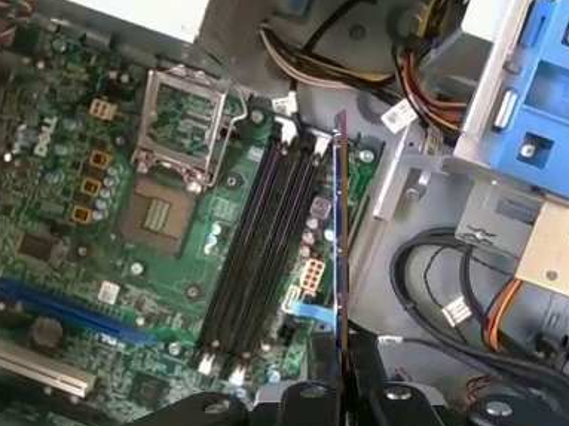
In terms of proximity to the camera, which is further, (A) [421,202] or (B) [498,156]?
(A) [421,202]

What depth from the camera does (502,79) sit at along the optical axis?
21.1 cm

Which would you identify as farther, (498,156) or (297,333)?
(297,333)

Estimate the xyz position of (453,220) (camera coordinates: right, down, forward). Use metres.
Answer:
(0.109, 0.005, 0.374)

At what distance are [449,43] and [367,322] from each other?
0.677 feet

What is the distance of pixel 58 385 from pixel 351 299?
19.2 centimetres

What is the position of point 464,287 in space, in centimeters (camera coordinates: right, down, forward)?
(10.8, 4.4, 35.1)

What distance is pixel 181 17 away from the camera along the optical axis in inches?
8.62

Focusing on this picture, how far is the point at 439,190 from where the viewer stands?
373 millimetres

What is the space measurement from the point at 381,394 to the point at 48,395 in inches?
12.62

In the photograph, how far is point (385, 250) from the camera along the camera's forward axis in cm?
38.1

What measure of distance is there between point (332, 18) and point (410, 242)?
14.9 cm

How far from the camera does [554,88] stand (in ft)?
0.681

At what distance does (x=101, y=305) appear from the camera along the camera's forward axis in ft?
1.254

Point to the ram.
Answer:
(340,232)

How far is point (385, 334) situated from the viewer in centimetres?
38.4

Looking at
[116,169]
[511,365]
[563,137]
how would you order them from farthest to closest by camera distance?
1. [116,169]
2. [511,365]
3. [563,137]

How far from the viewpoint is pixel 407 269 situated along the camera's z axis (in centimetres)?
38.2
